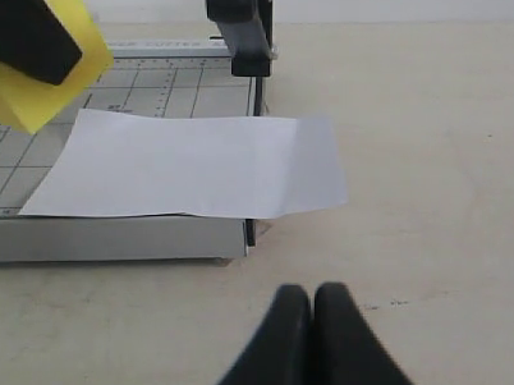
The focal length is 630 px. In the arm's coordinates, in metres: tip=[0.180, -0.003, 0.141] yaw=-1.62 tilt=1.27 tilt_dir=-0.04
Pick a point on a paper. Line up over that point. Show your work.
Paper: pixel (123, 164)
Spot straight below the gripper: below the picture
Offset right in the picture ≈ -0.120 m
Offset up in the picture ≈ 0.240 m
Picture right, in the arm's axes = (cos(yaw), sin(yaw)) = (cos(-1.62), sin(-1.62)) = (-0.049, -0.999)
Picture up, in the arm's axes = (-sin(yaw), cos(yaw)) = (0.999, -0.049)
Move = offset right × picture right + offset up × picture up = -0.120 × (-0.049, -0.999) + 0.240 × (0.999, -0.049) = (0.246, 0.108) m
Goal = tip + move = (0.180, -0.003) + (0.246, 0.108) = (0.426, 0.105) m
Distance to move = √(0.246² + 0.108²) = 0.269 m
Lined up to begin with (within 0.02 m)? 0.269 ≥ 0.02, so no
